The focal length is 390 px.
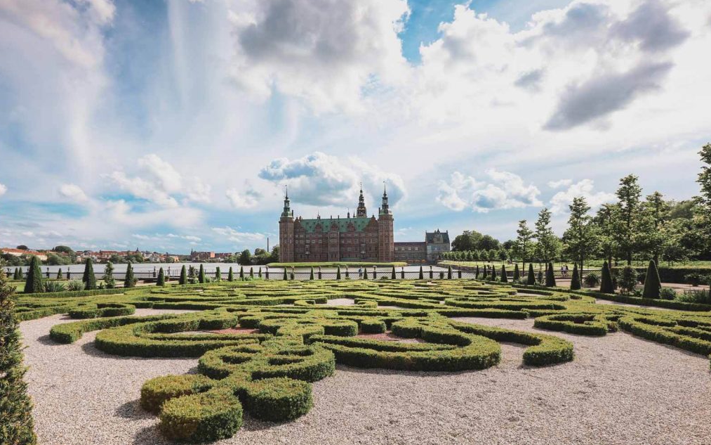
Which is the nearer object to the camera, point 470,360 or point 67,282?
point 470,360

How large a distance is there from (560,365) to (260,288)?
18.1 m

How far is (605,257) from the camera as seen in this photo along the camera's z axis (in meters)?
32.4

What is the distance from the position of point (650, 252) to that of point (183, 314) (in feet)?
107

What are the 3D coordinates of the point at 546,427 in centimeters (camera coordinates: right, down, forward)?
(272, 291, 557)

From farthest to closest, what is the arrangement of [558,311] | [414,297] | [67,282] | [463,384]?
1. [67,282]
2. [414,297]
3. [558,311]
4. [463,384]

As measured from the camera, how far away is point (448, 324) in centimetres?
1173

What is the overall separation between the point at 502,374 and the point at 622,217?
1354 inches

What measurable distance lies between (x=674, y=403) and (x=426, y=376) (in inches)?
159

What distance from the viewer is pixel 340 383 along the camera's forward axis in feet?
24.1

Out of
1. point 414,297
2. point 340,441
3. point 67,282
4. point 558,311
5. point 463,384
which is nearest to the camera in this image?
point 340,441

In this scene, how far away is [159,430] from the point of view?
5502mm

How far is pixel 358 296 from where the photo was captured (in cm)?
1949

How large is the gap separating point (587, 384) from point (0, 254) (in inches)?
368

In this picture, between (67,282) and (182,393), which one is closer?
(182,393)

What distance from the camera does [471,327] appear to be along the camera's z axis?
1115 cm

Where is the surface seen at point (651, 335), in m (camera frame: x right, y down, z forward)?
(8.20, 3.14, 10.84)

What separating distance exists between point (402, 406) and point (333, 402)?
3.70ft

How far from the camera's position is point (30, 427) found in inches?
171

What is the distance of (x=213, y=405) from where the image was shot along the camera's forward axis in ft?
18.0

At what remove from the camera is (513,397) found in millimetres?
6637

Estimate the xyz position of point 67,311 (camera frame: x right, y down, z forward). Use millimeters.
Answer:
(-11480, 3569, 15566)

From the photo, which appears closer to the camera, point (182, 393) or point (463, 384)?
point (182, 393)
